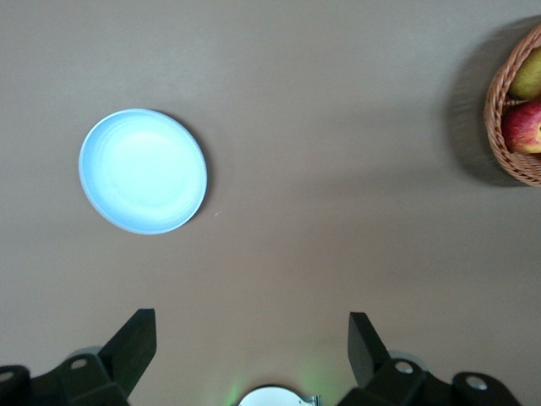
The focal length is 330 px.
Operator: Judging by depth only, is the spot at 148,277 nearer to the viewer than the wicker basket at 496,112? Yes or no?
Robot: No.
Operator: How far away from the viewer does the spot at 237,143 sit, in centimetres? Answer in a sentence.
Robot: As far as I can tell, the spot at 237,143 is 52.1 cm from the camera.
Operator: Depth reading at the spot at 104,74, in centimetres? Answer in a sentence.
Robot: Relative to the camera, the spot at 104,74 sits at a depth of 48.8 cm.
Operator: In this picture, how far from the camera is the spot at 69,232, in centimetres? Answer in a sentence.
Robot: The estimated depth of the spot at 69,232 from the camera is 57.1 cm.
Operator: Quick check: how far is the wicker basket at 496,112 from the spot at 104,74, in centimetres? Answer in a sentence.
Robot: The real-world distance between the wicker basket at 496,112 and the spot at 104,74 is approximately 56.3 cm.
